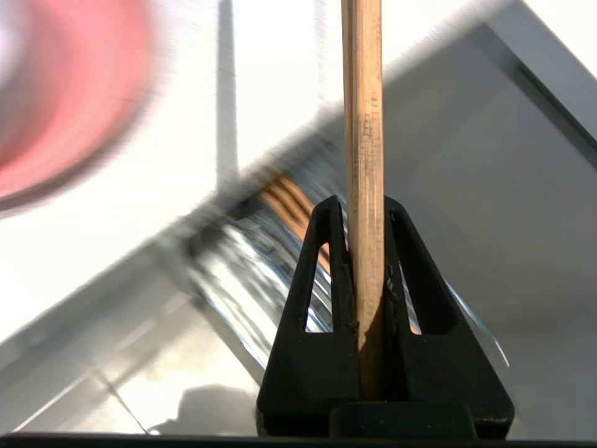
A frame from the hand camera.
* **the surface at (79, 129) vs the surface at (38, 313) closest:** the surface at (38, 313)
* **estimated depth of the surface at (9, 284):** 20.2 cm
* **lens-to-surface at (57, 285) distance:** 20.5 cm
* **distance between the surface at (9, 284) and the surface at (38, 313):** 2.1 cm
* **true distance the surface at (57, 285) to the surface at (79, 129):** 9.1 cm
